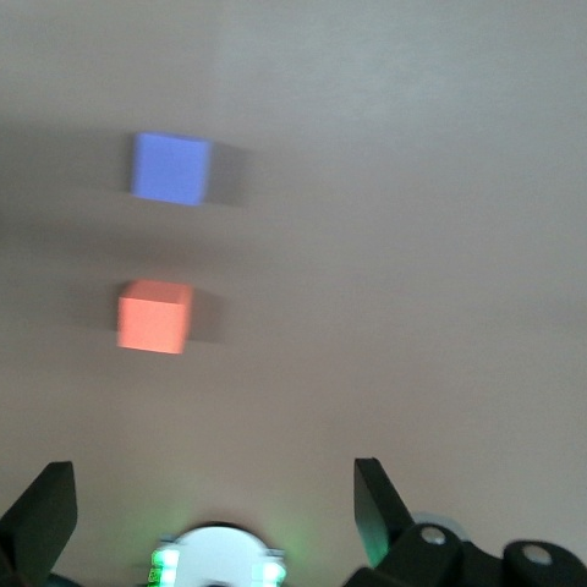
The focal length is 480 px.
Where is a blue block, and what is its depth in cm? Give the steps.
Position in the image: (171, 162)
Opposite edges: (135, 164), (207, 173)
Size in the image = sqrt((207 - 135)**2 + (173 - 164)**2) = 73 px
True size ~ 6.9 cm
Depth = focal length * true size / size in the image = 480 * 6.9 / 73 = 45.4 cm
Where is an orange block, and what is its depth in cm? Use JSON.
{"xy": [154, 308], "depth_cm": 49.9}
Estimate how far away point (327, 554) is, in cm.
71.0
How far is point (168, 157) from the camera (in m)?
0.441
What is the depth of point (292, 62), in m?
0.457
